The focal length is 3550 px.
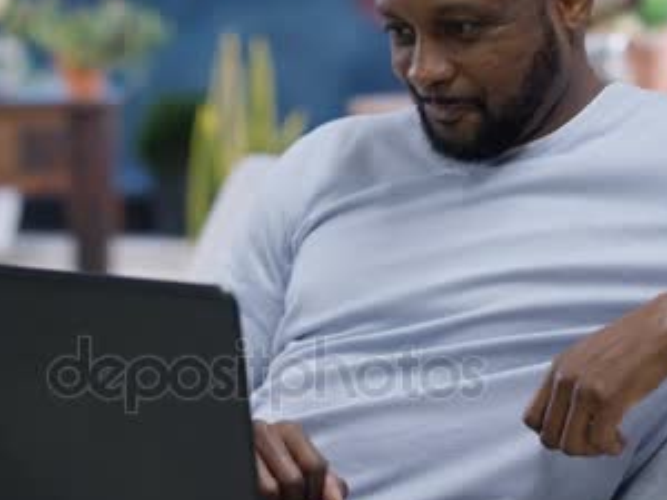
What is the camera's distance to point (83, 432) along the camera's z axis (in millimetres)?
2646

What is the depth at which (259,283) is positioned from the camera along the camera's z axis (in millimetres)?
3305

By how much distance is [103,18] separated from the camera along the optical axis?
28.1 ft

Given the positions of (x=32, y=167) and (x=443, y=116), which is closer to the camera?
(x=443, y=116)

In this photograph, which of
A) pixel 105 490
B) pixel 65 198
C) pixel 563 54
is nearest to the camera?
pixel 105 490

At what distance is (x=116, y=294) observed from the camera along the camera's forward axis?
2.56 meters

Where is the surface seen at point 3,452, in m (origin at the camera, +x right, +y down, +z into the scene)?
(-0.25, 0.16, 2.73)

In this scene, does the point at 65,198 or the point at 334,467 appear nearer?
the point at 334,467

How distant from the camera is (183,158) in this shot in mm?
10041

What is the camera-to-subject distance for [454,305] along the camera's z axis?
3054mm

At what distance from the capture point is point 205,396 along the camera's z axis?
2.51 m

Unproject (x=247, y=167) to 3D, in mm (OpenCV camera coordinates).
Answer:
(-112, -108, 4637)

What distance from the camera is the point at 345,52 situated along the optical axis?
35.1 feet

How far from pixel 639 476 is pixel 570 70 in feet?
1.23

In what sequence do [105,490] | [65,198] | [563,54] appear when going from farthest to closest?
[65,198]
[563,54]
[105,490]

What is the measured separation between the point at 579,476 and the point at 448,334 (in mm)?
198

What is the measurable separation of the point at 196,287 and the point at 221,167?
4943 millimetres

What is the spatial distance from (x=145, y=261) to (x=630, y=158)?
5.33m

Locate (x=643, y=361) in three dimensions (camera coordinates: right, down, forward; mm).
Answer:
(236, 85, 2709)

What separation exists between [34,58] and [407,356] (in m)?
7.50

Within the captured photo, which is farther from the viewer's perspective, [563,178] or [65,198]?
[65,198]

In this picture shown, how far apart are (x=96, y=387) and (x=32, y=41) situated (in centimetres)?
734

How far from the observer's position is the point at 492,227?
10.2ft
